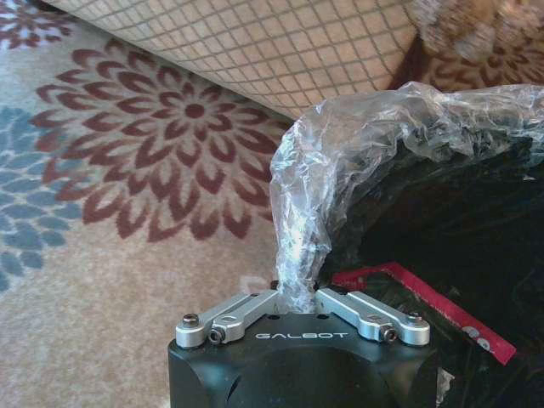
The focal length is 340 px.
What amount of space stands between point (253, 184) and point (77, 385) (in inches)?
14.95

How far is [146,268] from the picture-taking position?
497 mm

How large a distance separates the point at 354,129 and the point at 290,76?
383 millimetres

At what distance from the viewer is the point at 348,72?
47.1 centimetres

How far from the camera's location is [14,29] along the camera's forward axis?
0.713 metres

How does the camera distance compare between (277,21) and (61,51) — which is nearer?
(277,21)

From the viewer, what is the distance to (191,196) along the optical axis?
56.4 centimetres

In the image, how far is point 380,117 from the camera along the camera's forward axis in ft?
0.545

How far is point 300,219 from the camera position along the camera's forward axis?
0.164m

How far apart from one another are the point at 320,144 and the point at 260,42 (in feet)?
1.308

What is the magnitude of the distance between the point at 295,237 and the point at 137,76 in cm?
66.2

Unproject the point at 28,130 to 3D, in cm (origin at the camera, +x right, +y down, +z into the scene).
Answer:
(-43.8, -13.9, 59.2)

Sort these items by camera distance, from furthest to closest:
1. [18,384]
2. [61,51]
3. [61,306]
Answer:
1. [61,51]
2. [61,306]
3. [18,384]

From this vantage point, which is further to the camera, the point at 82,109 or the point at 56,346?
the point at 82,109

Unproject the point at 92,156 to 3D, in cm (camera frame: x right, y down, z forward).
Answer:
(-31.6, -9.0, 58.0)

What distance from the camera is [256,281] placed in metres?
0.507

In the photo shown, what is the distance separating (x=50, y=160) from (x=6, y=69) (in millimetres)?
257

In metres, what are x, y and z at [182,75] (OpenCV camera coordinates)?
(-0.193, -0.281, 0.704)

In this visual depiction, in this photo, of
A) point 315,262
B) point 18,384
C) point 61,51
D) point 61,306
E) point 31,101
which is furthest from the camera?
point 61,51

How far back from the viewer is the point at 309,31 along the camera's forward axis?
0.458 m

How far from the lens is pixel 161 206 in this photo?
1.801 feet

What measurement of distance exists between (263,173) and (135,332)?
0.325 metres

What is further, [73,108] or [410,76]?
[73,108]
